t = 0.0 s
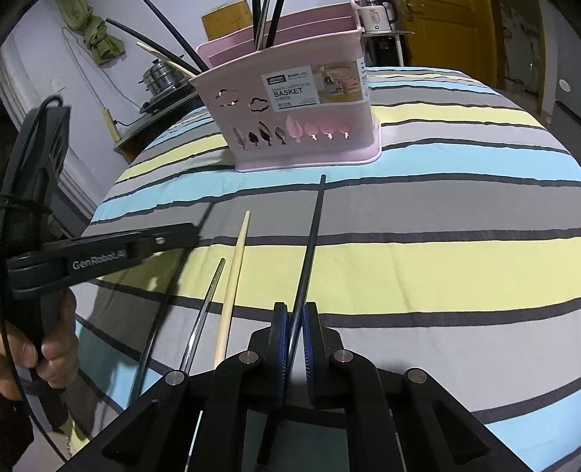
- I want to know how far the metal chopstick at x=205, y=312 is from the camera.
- Roughly 14.2cm from the viewpoint.
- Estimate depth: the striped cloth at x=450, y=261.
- I'd say 11.2cm.
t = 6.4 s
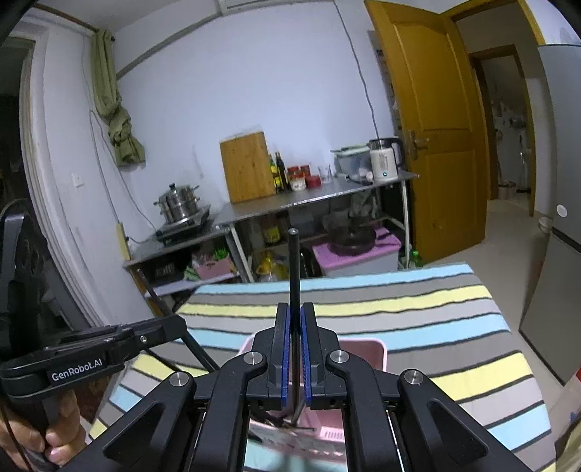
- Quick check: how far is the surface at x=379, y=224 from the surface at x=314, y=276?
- They're about 60.7cm apart.
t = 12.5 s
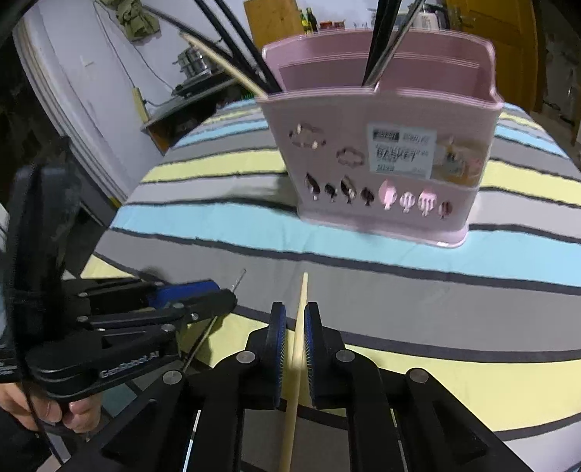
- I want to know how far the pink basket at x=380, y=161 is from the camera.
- It's about 12.9cm away.
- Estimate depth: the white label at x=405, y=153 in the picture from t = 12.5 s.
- Around 11.6cm.
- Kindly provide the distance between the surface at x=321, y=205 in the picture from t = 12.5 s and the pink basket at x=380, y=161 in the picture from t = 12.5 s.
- Roughly 6.7cm in a straight line.
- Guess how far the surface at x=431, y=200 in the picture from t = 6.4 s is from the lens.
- The surface at x=431, y=200 in the picture from t = 6.4 s sits about 140.2cm away.
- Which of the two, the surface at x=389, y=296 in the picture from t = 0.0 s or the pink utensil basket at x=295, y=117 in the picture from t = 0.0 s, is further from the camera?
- That would be the pink utensil basket at x=295, y=117 in the picture from t = 0.0 s.
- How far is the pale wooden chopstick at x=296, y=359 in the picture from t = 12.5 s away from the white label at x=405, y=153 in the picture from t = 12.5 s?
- I'd say 13.4cm.
